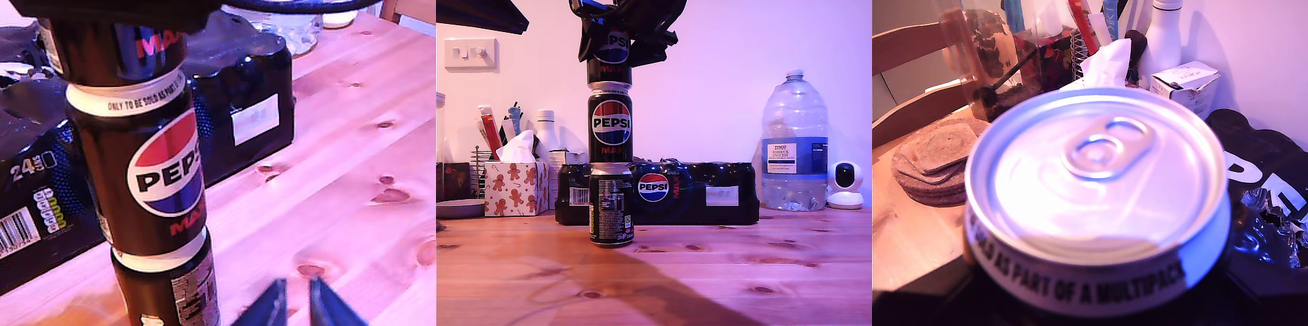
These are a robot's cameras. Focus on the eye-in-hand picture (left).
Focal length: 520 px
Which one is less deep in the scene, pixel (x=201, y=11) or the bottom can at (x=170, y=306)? pixel (x=201, y=11)
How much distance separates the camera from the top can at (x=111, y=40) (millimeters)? 237 millimeters
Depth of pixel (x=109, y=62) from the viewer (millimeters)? 244 millimeters
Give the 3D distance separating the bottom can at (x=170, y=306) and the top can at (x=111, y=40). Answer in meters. 0.184 meters
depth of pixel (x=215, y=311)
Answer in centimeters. 38.5 centimeters
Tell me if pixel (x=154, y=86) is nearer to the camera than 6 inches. no
